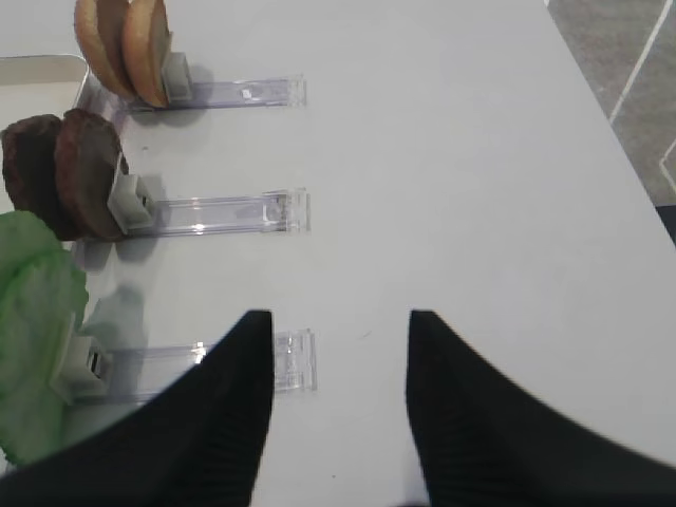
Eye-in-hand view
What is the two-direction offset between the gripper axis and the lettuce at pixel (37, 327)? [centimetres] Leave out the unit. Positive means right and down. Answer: [-15.6, 7.4]
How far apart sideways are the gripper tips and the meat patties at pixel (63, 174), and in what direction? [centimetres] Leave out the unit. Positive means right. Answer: -16.9
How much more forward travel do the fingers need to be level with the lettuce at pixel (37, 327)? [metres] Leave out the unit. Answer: 0.129
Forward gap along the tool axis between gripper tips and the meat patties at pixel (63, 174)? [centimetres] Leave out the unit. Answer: 20.9
